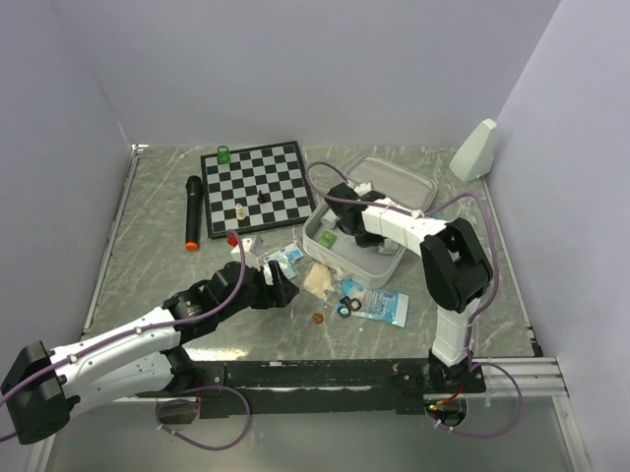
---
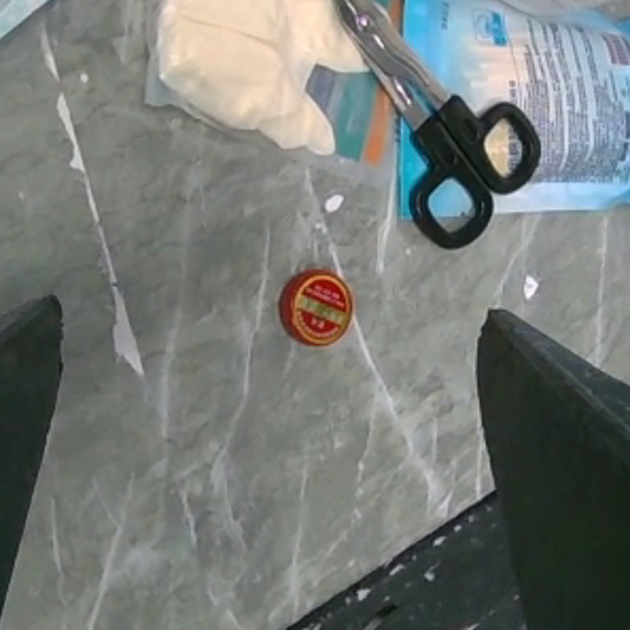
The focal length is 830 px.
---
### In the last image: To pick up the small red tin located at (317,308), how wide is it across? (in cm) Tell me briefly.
2.6 centimetres, roughly.

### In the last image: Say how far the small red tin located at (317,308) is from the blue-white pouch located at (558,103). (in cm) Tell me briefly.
14.0 centimetres

